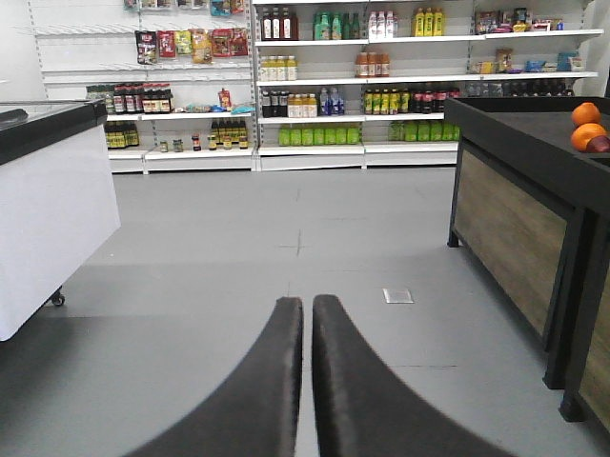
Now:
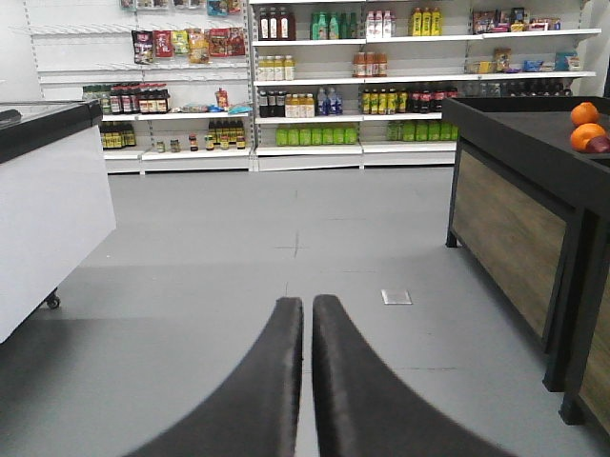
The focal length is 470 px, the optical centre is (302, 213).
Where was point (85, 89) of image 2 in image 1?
[89, 88]
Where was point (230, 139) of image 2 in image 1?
[232, 139]
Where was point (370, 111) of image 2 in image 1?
[372, 112]
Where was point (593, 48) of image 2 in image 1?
[595, 48]
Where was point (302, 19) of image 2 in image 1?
[305, 19]
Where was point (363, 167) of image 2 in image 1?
[365, 167]
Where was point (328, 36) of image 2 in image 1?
[330, 37]
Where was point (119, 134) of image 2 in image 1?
[122, 134]
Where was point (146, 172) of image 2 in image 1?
[149, 172]
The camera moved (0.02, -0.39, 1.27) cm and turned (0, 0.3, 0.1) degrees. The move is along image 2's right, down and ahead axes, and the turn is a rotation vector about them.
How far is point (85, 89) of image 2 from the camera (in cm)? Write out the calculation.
Same point in image 1: (89, 88)
Lens distortion: small
Corrected for the turn = (89, 88) rotated by (0, -0.3, -0.1) degrees = (86, 88)
Shift in x = 86 - 85 = 1 px, too small to triangulate
Depth ≈ 401.2 cm
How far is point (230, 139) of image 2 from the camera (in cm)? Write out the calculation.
Same point in image 1: (232, 139)
Lens distortion: small
Corrected for the turn = (232, 139) rotated by (0, -0.3, -0.1) degrees = (229, 139)
Shift in x = 229 - 230 = -1 px, too small to triangulate
Depth ≈ 400.9 cm
